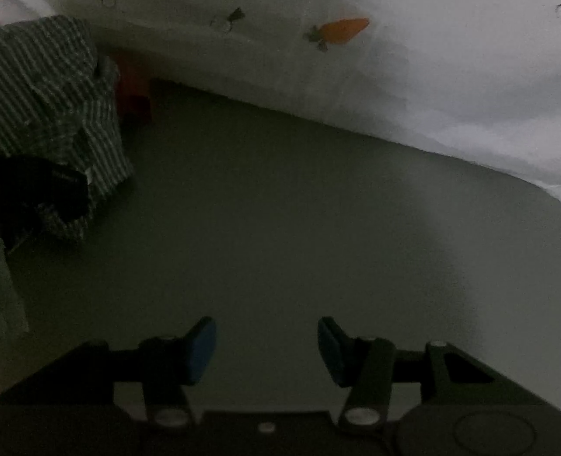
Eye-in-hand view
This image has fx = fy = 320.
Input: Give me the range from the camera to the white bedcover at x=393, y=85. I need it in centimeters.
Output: ~35 cm
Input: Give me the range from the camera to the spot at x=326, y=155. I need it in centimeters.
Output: ~37 cm
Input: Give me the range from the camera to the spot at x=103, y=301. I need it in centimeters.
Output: ~25 cm
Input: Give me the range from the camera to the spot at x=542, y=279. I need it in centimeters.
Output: ~29 cm
